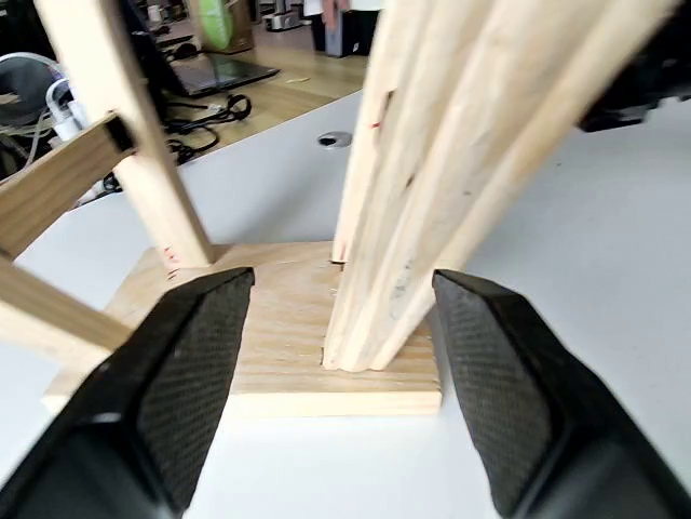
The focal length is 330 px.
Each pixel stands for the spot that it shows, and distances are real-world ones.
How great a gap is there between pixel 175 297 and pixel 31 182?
13.5 centimetres

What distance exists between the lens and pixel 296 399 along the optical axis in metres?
0.193

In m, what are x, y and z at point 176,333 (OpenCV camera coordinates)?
(-0.031, 0.012, 0.062)

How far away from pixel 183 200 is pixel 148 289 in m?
0.081

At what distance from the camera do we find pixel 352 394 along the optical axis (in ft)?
0.618

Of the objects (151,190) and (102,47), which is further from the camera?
(151,190)

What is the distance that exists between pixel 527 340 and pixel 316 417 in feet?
0.560

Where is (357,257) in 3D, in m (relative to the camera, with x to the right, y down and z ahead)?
(0.006, -0.005, 0.136)

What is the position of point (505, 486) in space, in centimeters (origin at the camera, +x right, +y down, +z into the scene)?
(3.1, 4.2, 6.3)

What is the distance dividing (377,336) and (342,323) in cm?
1.9

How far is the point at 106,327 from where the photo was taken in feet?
0.553

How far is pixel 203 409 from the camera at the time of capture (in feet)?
0.232

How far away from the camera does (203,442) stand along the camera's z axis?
71mm

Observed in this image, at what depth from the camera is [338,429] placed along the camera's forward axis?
0.644 feet

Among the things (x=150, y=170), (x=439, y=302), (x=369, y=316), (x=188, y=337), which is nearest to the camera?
(x=188, y=337)

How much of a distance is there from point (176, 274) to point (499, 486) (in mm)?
268

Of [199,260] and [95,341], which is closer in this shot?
[95,341]

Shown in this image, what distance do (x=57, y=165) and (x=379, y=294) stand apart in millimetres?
166

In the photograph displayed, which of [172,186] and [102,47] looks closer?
[102,47]

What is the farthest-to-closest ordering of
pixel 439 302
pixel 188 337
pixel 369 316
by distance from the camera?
pixel 369 316, pixel 439 302, pixel 188 337

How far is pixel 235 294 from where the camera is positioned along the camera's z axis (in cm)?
9.0

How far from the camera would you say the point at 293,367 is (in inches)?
7.93

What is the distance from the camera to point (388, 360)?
0.190 metres
